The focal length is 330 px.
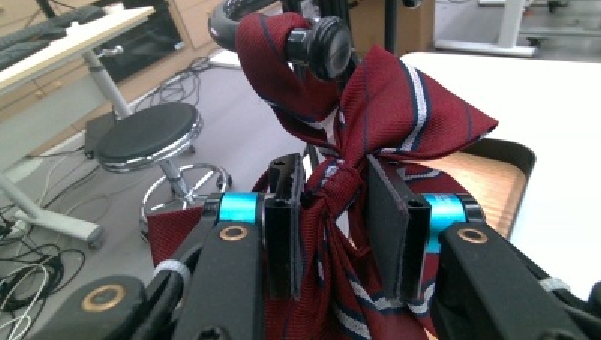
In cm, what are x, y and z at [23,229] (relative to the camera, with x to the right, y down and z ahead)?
(-119.2, 25.7, 139.7)

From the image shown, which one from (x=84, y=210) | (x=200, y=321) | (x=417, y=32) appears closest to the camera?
(x=200, y=321)

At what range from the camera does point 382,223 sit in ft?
0.281

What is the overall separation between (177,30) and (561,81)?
249.7 cm

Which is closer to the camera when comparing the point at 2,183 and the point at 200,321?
the point at 200,321

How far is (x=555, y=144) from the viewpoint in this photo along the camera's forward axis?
288mm

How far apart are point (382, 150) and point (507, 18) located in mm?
1910

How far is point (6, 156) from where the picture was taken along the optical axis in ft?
4.119

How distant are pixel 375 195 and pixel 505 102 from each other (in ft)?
1.088

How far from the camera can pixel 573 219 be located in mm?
231

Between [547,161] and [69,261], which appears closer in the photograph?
[547,161]

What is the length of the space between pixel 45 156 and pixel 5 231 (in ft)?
2.135

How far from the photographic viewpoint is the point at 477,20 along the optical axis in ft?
6.692

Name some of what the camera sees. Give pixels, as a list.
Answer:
- dark red striped tie (403,107)

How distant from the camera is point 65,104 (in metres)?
1.410

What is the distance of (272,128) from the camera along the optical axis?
1615 millimetres

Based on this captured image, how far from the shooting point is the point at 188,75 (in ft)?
7.851

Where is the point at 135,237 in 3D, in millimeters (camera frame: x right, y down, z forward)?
(-624, 255, 1233)
